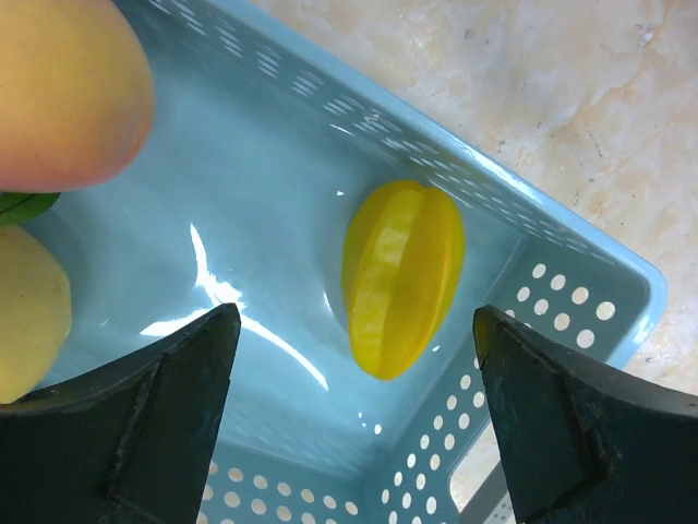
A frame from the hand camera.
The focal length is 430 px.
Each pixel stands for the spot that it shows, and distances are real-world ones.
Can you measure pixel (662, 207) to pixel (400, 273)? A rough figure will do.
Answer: I get 18 cm.
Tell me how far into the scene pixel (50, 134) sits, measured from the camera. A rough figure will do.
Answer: The camera is 12 cm from pixel (50, 134).
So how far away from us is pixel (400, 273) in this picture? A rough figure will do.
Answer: That's 19 cm.
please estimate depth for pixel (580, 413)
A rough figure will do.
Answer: The depth is 8 cm.
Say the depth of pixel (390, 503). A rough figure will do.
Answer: I'd say 25 cm.
